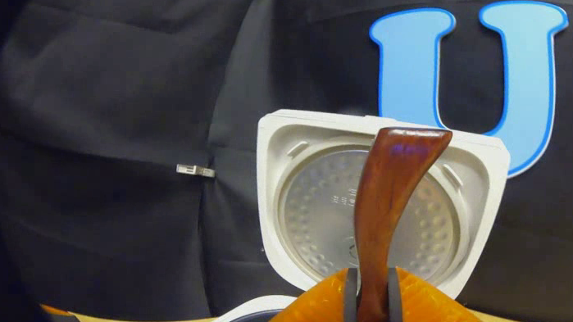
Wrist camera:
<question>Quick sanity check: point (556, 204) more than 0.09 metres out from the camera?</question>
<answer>yes</answer>
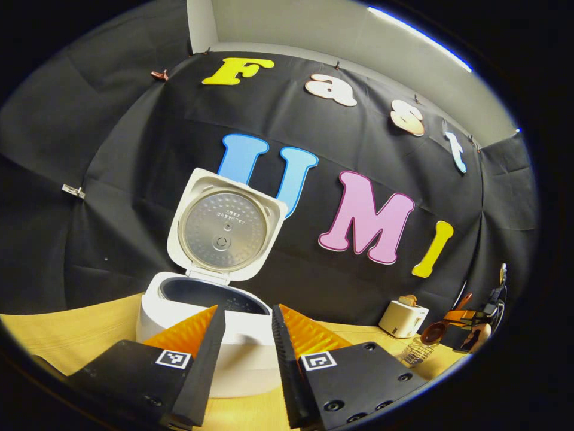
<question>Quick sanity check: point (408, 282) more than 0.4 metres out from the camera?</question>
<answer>yes</answer>
